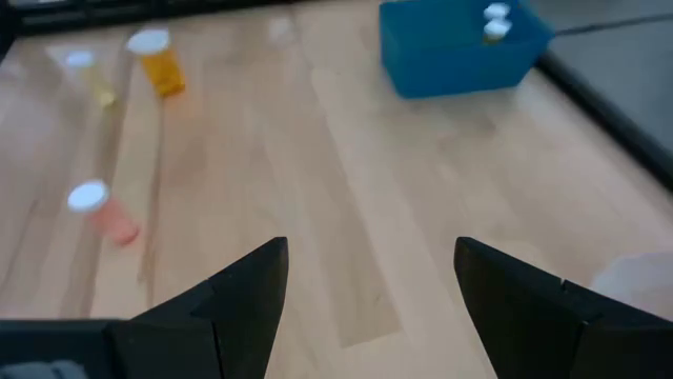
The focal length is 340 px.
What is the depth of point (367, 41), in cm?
50.8
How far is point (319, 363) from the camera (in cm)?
24.3
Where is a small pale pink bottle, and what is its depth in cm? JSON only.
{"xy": [92, 201], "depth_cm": 25.8}
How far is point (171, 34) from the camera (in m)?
0.528
